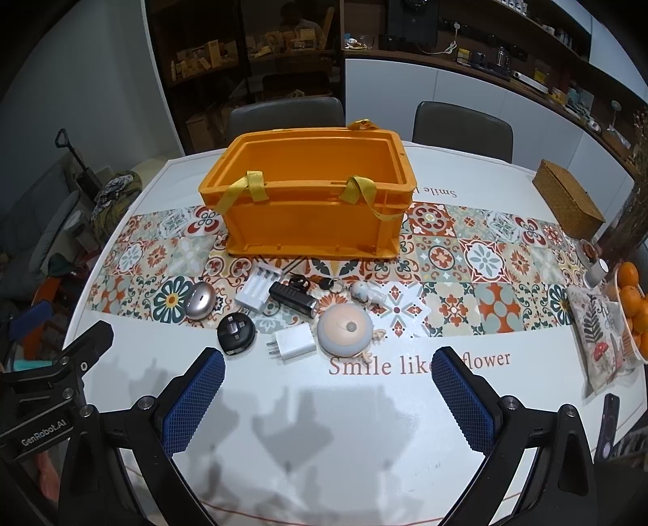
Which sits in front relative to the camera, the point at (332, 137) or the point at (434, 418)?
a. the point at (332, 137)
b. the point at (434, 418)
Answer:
b
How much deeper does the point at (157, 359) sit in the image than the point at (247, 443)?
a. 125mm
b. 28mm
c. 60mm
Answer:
c
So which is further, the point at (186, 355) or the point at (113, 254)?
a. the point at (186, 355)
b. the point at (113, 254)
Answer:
b
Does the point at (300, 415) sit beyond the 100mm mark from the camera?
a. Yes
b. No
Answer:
a
